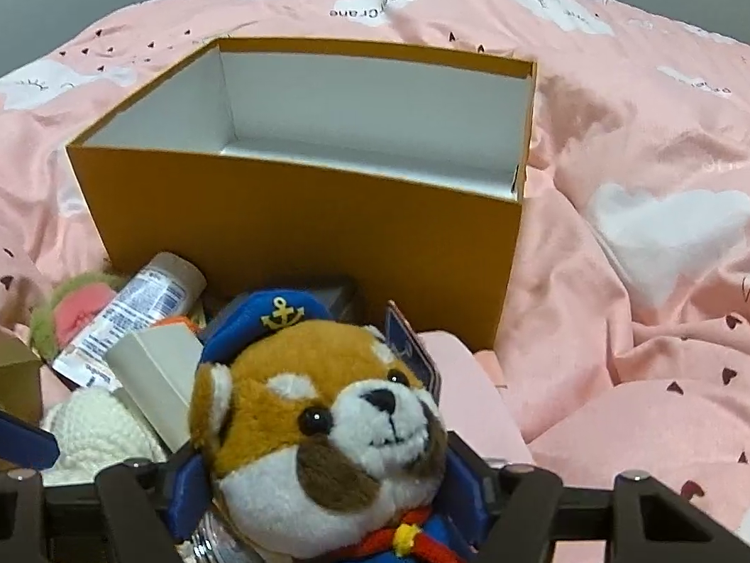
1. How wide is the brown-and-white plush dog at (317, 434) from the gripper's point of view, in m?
Approximately 0.055 m.
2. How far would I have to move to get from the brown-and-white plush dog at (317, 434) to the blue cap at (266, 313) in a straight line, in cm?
Roughly 3.9 cm.
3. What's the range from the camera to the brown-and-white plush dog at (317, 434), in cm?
That's 11.6 cm.
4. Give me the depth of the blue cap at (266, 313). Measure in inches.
Estimated at 5.6 in.
